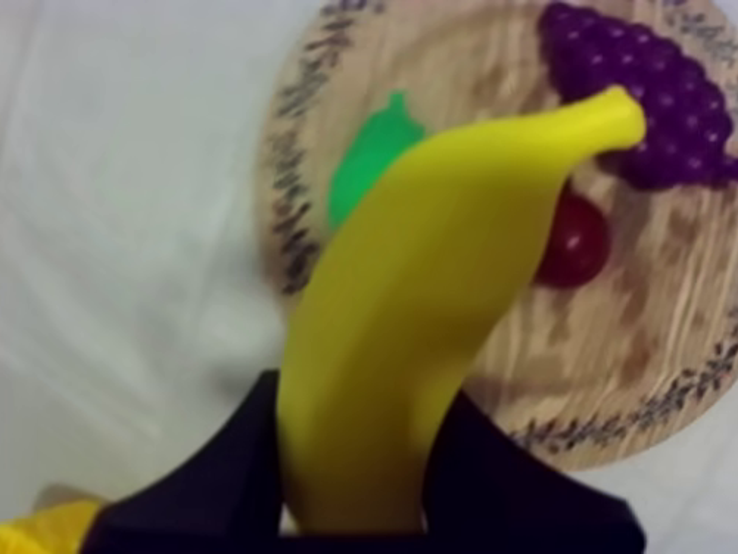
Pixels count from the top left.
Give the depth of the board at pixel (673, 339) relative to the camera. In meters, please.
0.303 m

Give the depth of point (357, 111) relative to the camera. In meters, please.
0.320 m

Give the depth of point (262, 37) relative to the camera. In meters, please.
0.325 m

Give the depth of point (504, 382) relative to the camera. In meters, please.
0.329 m

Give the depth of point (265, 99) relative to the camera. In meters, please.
0.332 m

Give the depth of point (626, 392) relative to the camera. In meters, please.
0.313 m

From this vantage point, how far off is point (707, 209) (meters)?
0.290 m

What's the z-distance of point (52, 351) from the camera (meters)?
0.402 m

